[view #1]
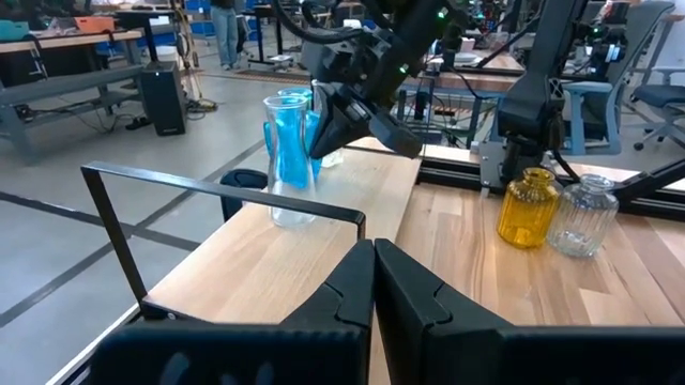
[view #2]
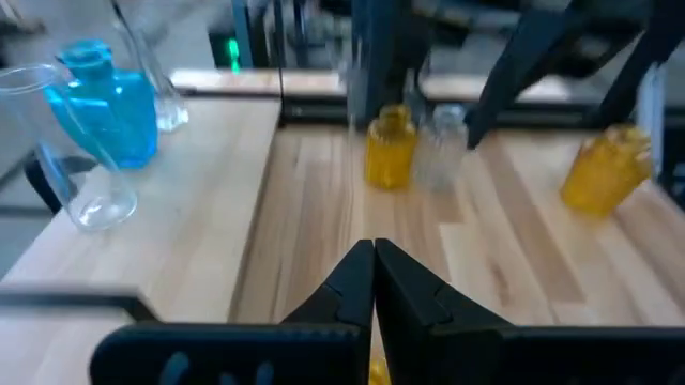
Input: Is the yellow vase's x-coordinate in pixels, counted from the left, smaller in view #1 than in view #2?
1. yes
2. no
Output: 2.
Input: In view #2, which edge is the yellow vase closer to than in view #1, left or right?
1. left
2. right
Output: 1.
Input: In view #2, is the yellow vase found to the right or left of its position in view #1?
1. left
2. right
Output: 1.
